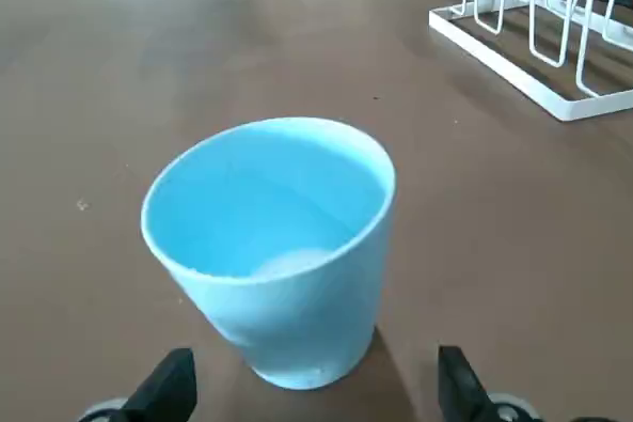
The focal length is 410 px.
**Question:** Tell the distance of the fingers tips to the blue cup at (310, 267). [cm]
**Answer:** 6.6 centimetres.

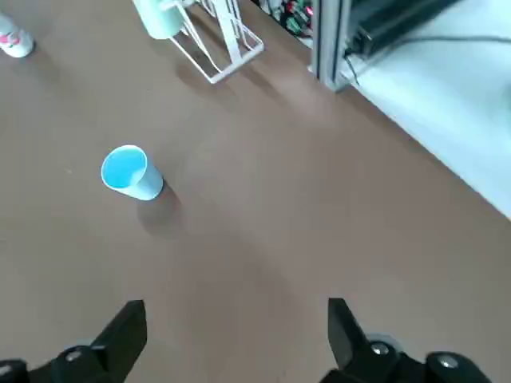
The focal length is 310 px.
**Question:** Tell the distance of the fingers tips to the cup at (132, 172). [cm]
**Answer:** 43.8 centimetres.

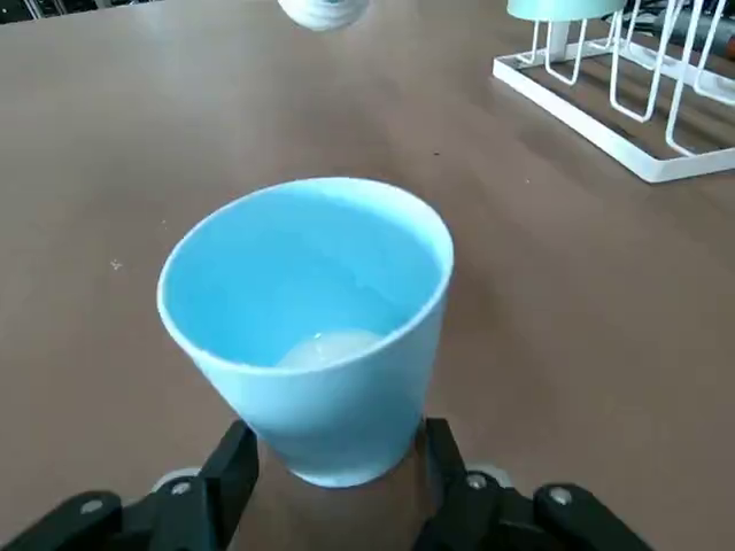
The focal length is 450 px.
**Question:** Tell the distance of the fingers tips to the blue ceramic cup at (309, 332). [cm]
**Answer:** 4.0 centimetres.

